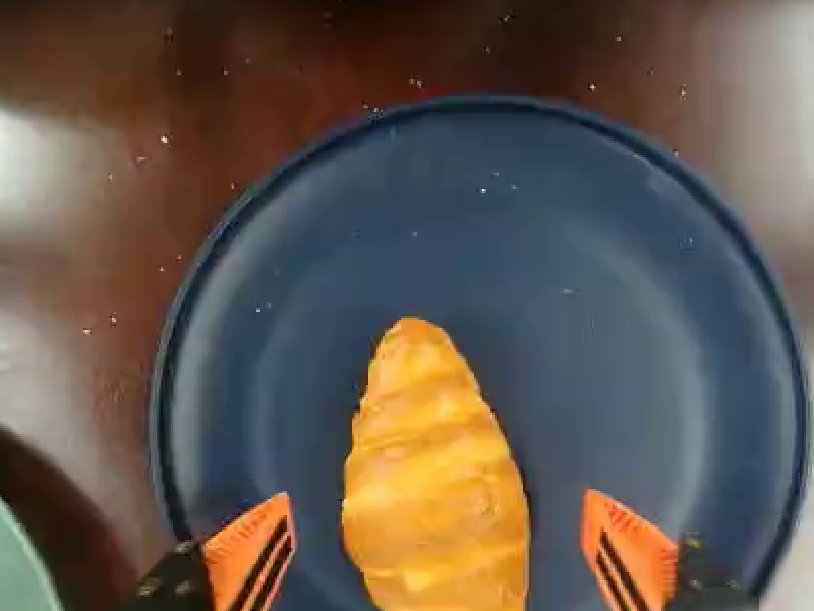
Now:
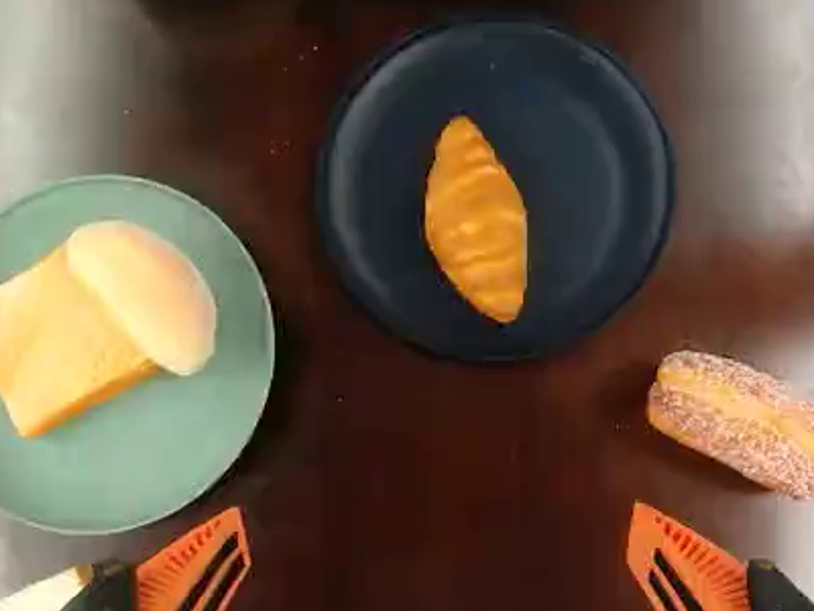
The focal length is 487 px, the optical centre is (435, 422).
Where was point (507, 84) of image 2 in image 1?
[510, 230]
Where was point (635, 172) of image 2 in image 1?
[735, 414]
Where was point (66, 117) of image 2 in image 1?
out of view
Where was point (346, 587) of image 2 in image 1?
out of view
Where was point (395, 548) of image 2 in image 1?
out of view
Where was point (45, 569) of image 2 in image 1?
out of view
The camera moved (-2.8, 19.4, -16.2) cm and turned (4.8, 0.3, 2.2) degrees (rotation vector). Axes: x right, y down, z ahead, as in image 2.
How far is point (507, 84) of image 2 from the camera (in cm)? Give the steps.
Match in image 1: (510, 230)
Lens distortion: small
Corrected for the turn = (510, 230) rotated by (-4.8, -0.3, -2.2) degrees = (499, 273)
Parallax in y = 273 - 84 = 189 px
Pixels from centre = 273 - 422 = -149 px
Depth = (focal length * move down - pixels from centre * move ahead) / parallax = (487 * 19.4 - (-149) * (-16.2)) / 189 = (9447.8 - 2413.8) / 189 = 7034 / 189 = 37.2 cm
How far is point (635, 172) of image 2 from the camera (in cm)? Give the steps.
Match in image 1: (735, 414)
Lens distortion: small
Corrected for the turn = (735, 414) rotated by (-4.8, -0.3, -2.2) degrees = (732, 443)
Parallax in y = 443 - 172 = 271 px
Pixels from centre = 443 - 422 = 21 px
Depth = (focal length * move down - pixels from centre * move ahead) / parallax = (487 * 19.4 - 21 * (-16.2)) / 271 = (9447.8 - (-340.2)) / 271 = 9788 / 271 = 36.1 cm
